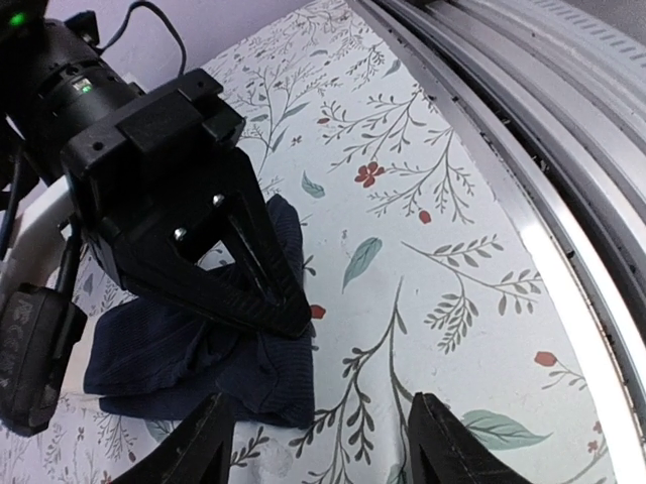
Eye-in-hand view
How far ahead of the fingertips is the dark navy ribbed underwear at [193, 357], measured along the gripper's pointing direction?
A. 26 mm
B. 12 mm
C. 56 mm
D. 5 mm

C

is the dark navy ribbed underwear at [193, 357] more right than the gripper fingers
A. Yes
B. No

B

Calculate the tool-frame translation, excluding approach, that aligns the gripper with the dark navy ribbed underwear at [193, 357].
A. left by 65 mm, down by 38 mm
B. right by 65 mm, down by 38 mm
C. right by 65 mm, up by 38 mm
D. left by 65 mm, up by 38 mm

A

